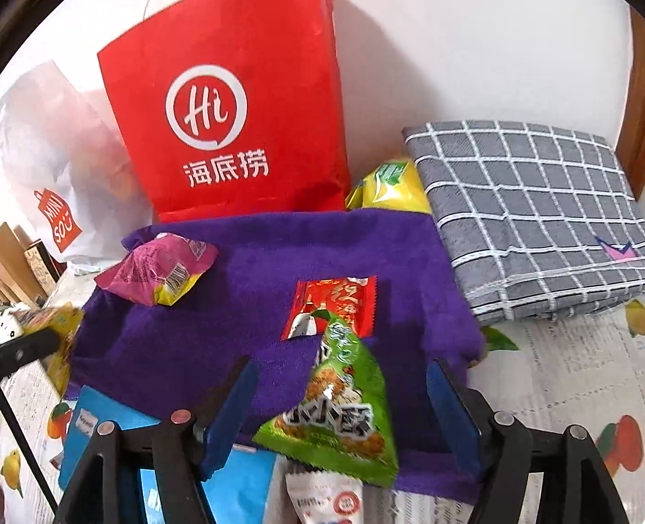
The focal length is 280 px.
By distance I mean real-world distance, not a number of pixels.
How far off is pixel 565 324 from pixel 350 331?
0.662ft

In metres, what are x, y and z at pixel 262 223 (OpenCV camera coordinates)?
(-0.060, -0.039, 0.273)

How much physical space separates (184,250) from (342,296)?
0.154 metres

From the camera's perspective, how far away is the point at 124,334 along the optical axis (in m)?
0.226

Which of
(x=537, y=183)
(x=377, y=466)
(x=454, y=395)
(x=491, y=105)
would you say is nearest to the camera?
(x=454, y=395)

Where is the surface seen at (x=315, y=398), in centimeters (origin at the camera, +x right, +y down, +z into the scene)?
(-0.4, 6.0, 11.3)

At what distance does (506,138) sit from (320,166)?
21.6cm

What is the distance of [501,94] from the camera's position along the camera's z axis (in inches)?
9.89

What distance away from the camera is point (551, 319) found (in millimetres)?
175

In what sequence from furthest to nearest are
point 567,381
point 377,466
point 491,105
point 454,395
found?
point 491,105 → point 567,381 → point 377,466 → point 454,395

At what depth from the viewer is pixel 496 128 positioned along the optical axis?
25.1cm

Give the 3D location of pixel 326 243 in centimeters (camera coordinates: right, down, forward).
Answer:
(0.3, -1.8, 26.4)

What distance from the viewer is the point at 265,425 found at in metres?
0.126

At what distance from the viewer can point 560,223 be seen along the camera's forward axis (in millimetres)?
207

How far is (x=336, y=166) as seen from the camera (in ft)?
0.810

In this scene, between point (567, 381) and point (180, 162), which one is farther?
point (180, 162)

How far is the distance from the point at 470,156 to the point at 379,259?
0.497ft

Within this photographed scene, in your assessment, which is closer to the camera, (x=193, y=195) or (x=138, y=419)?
(x=138, y=419)

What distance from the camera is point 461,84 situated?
0.257m

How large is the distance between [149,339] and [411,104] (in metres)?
0.376

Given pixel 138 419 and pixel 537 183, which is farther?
pixel 537 183

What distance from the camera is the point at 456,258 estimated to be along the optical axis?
0.197m

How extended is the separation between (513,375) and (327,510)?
0.151 m
